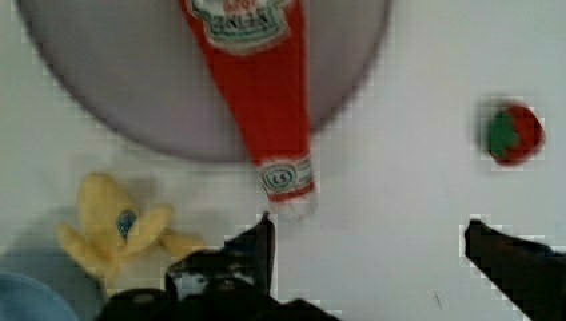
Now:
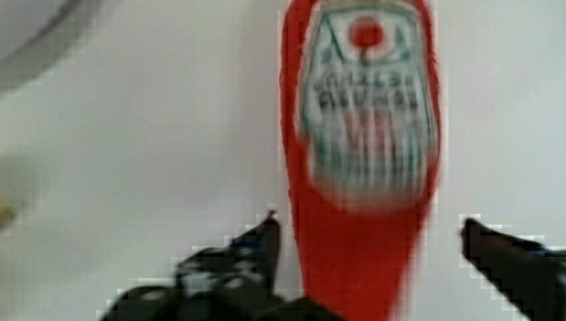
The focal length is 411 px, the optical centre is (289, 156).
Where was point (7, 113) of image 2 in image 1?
out of view
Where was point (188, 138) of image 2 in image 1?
out of view
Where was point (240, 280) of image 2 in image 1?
on the gripper
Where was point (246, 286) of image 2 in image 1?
on the gripper
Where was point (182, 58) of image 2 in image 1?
out of view
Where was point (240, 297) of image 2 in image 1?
on the gripper
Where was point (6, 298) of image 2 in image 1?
out of view
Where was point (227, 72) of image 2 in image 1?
out of view
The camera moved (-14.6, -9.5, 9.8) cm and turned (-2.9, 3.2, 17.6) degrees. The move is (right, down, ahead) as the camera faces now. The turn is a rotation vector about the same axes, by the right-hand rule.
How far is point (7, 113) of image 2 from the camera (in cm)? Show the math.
Same point in image 1: out of view, so can't triangulate
Estimated depth ≈ 22.6 cm
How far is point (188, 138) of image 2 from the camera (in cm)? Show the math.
Same point in image 1: out of view, so can't triangulate
Estimated depth ≈ 22.2 cm
